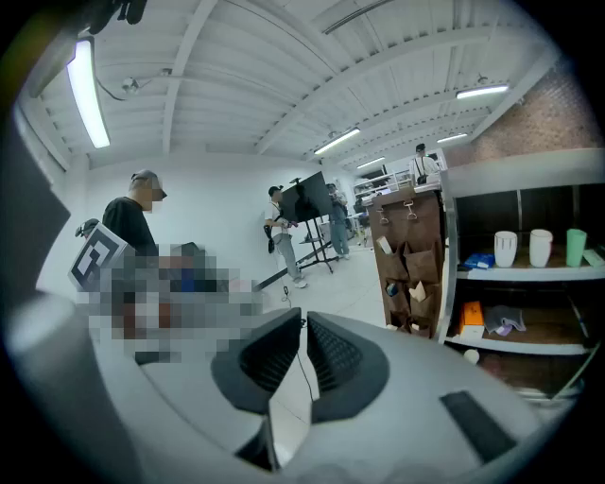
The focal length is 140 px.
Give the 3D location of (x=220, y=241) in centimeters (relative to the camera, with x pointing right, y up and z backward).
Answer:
(-133.6, -1.2, -212.3)

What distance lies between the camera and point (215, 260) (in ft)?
6.663

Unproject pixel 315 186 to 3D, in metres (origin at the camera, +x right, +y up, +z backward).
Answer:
(0.192, 0.865, -2.191)

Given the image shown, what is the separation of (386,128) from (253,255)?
14.153 feet

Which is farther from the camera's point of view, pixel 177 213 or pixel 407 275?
pixel 177 213

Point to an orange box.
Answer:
(471,319)

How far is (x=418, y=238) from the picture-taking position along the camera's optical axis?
0.401m

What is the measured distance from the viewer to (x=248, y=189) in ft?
8.305

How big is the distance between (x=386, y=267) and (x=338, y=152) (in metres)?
4.536

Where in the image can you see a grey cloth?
(507, 319)

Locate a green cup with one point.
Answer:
(576,247)

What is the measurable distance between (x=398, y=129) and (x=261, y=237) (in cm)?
442.3

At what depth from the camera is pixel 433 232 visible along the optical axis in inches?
13.94

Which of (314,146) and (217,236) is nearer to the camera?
(217,236)

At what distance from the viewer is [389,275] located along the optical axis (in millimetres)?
524

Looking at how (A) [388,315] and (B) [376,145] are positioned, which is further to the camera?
(B) [376,145]

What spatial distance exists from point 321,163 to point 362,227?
91.51 inches

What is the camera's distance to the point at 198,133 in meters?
1.659

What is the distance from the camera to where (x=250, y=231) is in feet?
8.157

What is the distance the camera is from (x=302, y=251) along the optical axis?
10.602 ft
